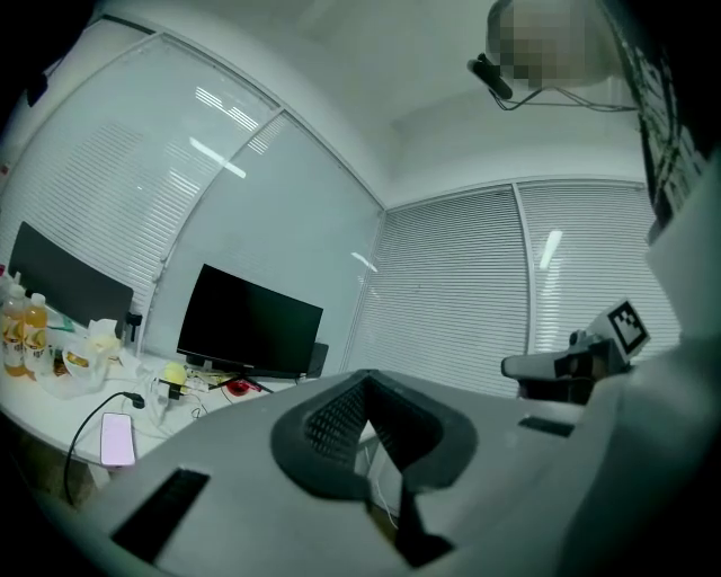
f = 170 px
Query: What's the distance from my viewpoint to the spot at (x=382, y=210)?
(a) 41.8 inches
(b) 65.0 inches
Result: (b)
Query: the spot at (x=380, y=195) further than 30 inches from cam
(a) No
(b) Yes
Result: (b)
Query: Estimate, in the real 3D scene, the distance from the spot at (x=343, y=131) to the spot at (x=296, y=230).
(a) 133.4 inches
(b) 76.4 inches
(c) 43.8 inches
Result: (c)
Query: Camera distance of the spot at (x=343, y=131)?
(a) 47.7 inches
(b) 24.3 inches
Result: (a)
